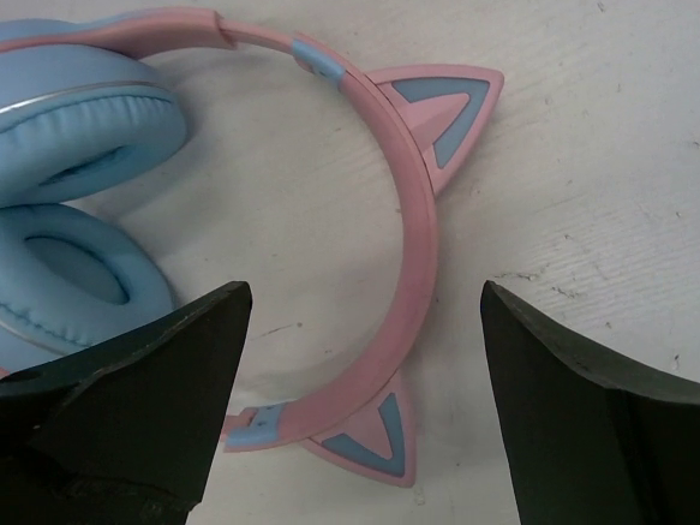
If the photo is trimmed a little at a time from the bottom, which of the cat ear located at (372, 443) or the pink headband gets cut off first? Answer: The cat ear
To push the pink headband closer to the headphones, which way in the camera image should the gripper shove it, left or right? Answer: Left
Would you be wrong to say the headphones is in neither the centre nor the left of the picture? Answer: Yes
